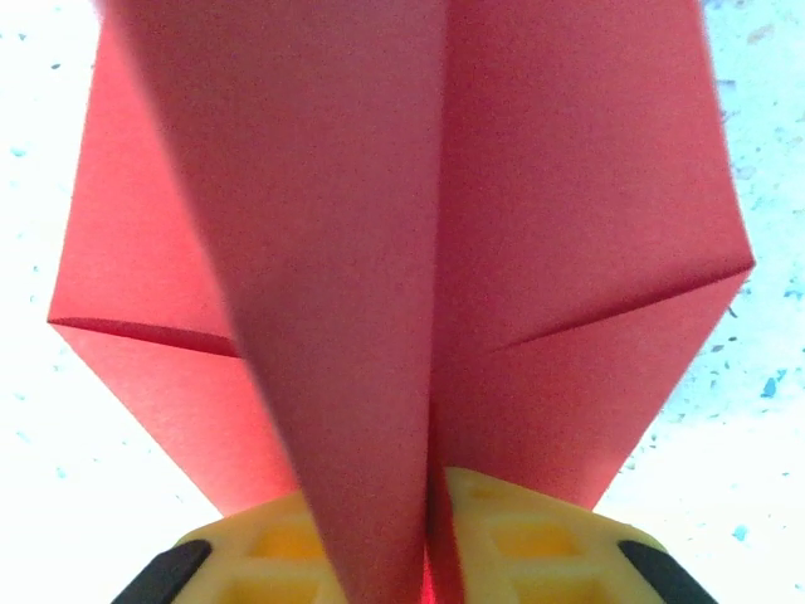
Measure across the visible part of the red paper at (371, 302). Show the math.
Physical size ≈ 10.6 cm
Edge pixels: (53, 302), (727, 302)
Size in the image = 727 - 53 = 674 px
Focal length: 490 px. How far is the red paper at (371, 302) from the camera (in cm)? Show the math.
Depth = focal length * physical size / size in the image = 490 * 10.6 / 674 = 7.7 cm
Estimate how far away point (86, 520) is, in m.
0.097
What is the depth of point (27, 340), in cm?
8.5
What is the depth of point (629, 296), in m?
0.076
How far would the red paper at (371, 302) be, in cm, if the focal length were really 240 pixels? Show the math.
Depth = focal length * physical size / size in the image = 240 * 10.6 / 674 = 3.8 cm
